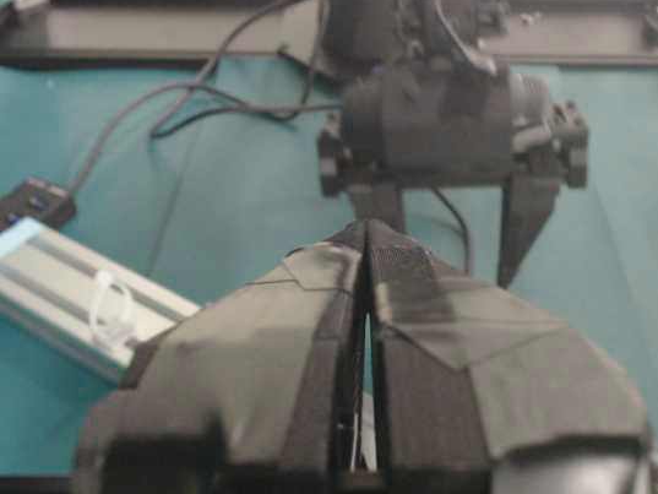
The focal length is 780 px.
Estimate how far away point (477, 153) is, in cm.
41.3
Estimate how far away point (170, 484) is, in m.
0.066
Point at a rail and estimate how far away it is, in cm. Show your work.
Location: (49, 286)
Edge pixels: (58, 349), (106, 257)
Size in pixels = sqrt((106 - 58)^2 + (349 - 257)^2) = 104 px
True size ≈ 6.7 cm
Depth = focal length * true size / size in pixels = 780 * 6.7 / 104 = 50.2 cm
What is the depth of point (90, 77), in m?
0.761
